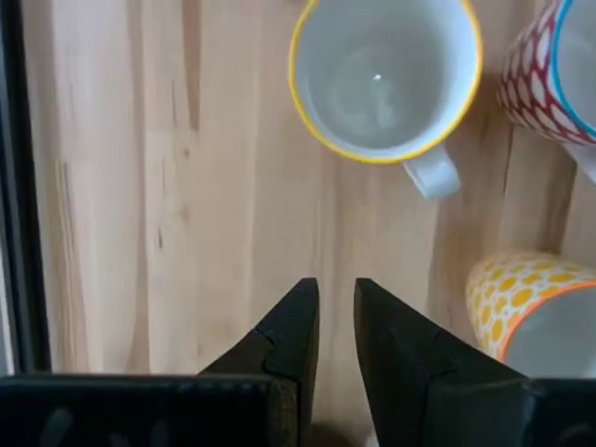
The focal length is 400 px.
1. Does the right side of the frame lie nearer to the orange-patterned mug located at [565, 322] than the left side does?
yes
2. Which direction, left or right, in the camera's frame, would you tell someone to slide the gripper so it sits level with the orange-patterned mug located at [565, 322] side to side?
right
